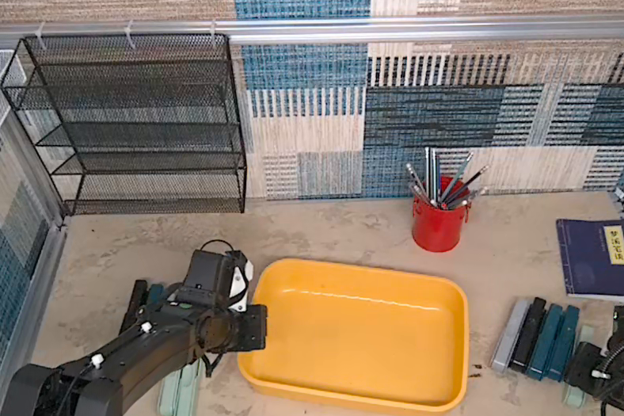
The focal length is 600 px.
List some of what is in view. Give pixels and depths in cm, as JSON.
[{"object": "red pen cup", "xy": [435, 228], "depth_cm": 111.5}]
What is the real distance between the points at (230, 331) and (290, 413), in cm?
20.3
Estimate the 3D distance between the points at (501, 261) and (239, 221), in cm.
51.5
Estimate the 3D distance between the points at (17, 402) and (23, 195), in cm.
78.0
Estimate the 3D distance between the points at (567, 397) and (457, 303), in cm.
22.1
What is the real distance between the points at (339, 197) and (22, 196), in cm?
62.3
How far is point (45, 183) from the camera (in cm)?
102.8
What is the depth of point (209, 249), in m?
1.17
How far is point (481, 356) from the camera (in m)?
1.00
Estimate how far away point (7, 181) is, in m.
1.09
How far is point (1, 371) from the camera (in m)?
1.05
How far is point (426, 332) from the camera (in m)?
1.03
